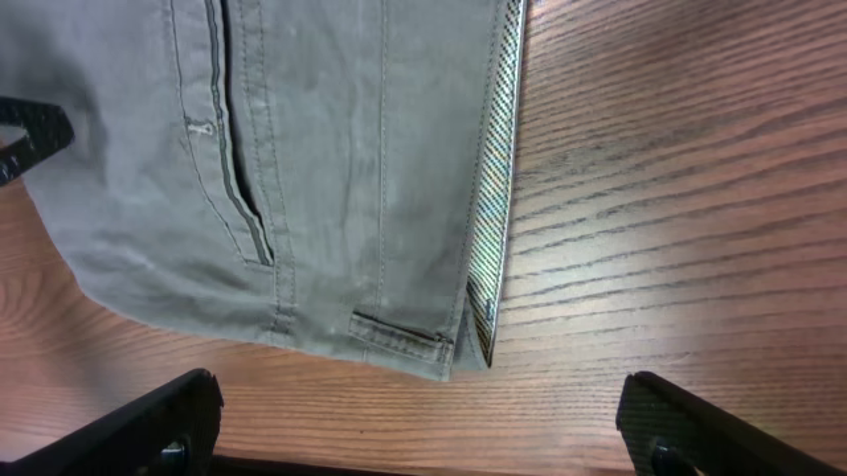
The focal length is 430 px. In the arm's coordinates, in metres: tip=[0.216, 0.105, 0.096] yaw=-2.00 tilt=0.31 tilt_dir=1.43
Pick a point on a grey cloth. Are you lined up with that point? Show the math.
Grey cloth: pixel (312, 97)
Where the gripper would land: (492, 205)
Error right in the picture ≈ -0.078 m
Error up in the picture ≈ 0.039 m
Picture right, in the arm's axes = (cos(yaw), sin(yaw)) = (cos(-2.00), sin(-2.00)) = (-0.416, -0.909)
Picture up, in the arm's axes = (-sin(yaw), cos(yaw)) = (0.909, -0.416)
Move = error right × picture right + error up × picture up = -0.078 × (-0.416, -0.909) + 0.039 × (0.909, -0.416) = (0.068, 0.055) m
Goal = tip + move = (0.216, 0.105) + (0.068, 0.055) = (0.284, 0.160) m
Distance to move = √(0.068² + 0.055²) = 0.087 m
Lined up (within 0.02 m)? 0.087 ≥ 0.02, so no
